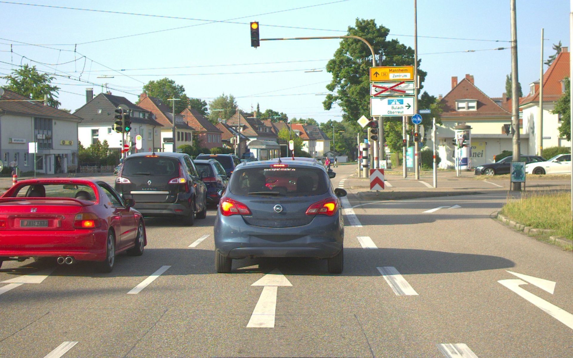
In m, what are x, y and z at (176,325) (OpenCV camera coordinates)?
(-0.98, 1.35, 9.26)

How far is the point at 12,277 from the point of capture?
1270 cm

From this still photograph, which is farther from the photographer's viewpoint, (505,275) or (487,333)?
(505,275)

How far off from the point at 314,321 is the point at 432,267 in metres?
5.18

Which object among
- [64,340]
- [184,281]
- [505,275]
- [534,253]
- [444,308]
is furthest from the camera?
[534,253]

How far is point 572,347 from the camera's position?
8.25 meters

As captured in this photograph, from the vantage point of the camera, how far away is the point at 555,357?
795 cm

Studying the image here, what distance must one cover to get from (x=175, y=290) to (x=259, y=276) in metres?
1.73

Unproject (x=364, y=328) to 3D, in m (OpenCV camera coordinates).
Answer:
(0.72, 1.37, 9.20)

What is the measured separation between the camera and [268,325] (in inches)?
362

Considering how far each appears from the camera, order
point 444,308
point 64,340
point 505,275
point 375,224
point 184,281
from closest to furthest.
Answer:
point 64,340 < point 444,308 < point 184,281 < point 505,275 < point 375,224

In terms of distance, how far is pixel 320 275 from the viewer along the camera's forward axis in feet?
43.4

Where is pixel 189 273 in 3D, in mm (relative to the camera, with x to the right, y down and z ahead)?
(-1231, 1272, 13320)

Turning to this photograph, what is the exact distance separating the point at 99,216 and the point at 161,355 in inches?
200

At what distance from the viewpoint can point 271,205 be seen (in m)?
12.8

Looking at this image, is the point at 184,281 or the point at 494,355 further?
the point at 184,281

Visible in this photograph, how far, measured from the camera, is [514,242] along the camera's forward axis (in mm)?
18641

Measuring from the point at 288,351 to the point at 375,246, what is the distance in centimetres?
961

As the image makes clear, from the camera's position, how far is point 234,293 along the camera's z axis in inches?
449

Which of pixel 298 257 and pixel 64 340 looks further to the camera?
pixel 298 257

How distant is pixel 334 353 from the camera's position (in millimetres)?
8051

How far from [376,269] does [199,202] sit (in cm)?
894

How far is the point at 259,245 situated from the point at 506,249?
6.11 m
